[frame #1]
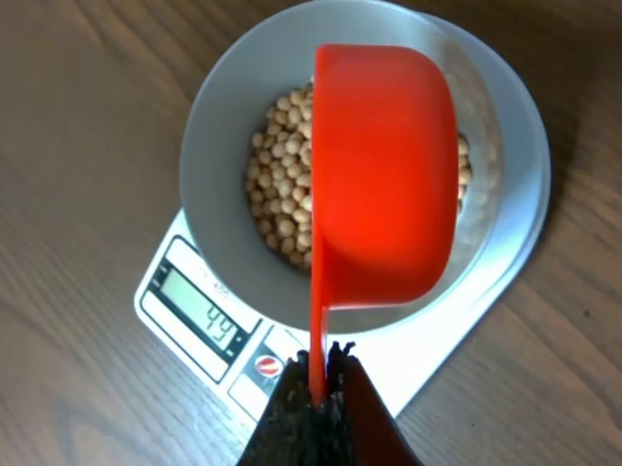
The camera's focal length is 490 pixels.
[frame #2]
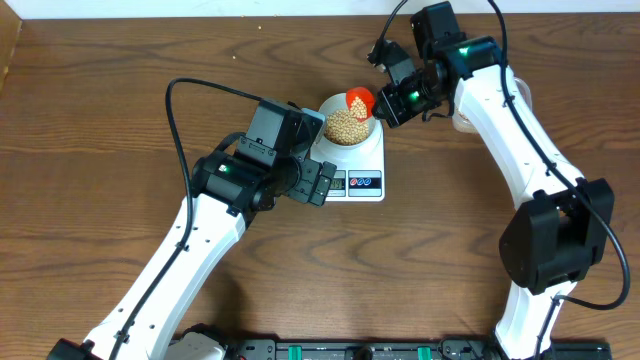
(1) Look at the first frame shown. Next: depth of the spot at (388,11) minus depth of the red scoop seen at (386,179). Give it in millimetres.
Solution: 75
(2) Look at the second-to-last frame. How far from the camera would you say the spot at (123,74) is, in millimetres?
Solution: 303
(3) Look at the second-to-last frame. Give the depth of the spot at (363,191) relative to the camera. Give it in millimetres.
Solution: 86
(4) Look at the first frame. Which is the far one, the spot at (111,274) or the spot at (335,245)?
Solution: spot at (111,274)
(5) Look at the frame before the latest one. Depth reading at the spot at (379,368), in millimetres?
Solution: 232
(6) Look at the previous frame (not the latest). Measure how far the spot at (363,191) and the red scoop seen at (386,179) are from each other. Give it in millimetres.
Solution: 5
